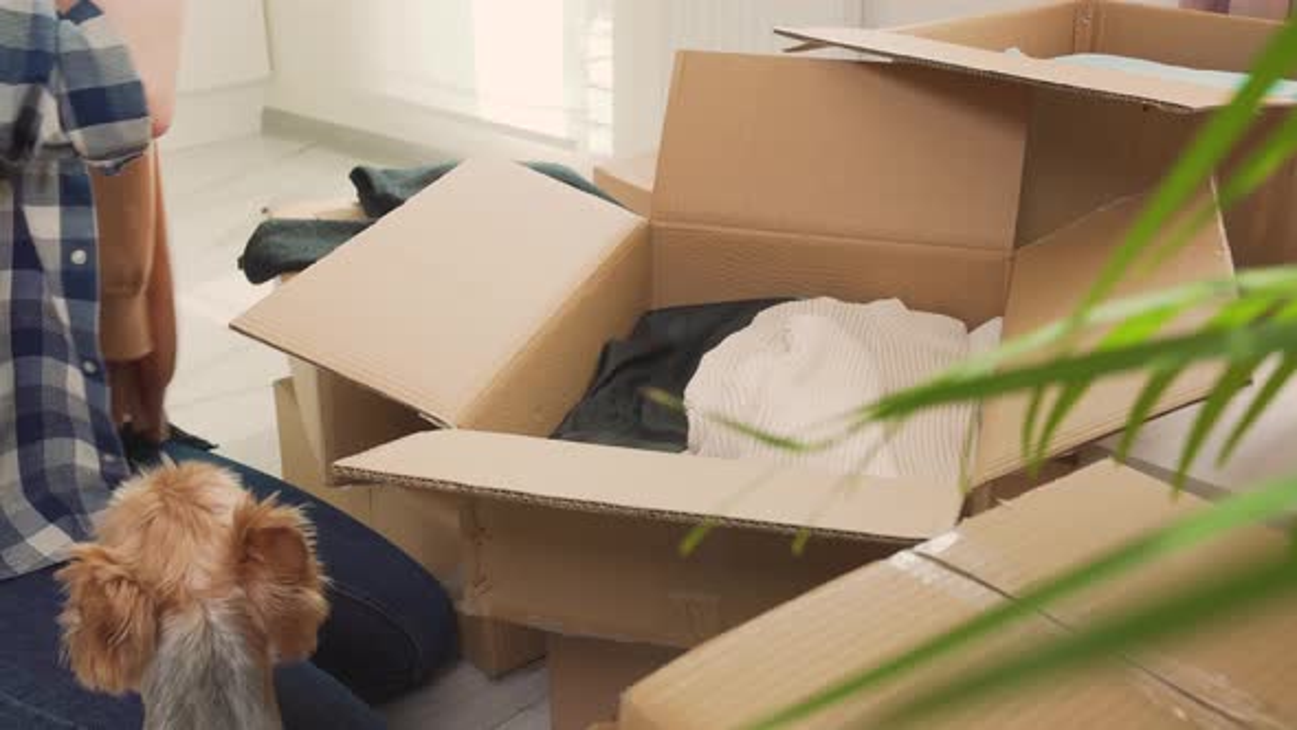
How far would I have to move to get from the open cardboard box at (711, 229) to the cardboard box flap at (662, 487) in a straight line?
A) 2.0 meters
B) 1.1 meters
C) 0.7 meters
C

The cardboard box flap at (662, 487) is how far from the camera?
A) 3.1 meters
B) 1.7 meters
B

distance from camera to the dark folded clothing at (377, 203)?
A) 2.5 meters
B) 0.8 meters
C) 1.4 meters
A

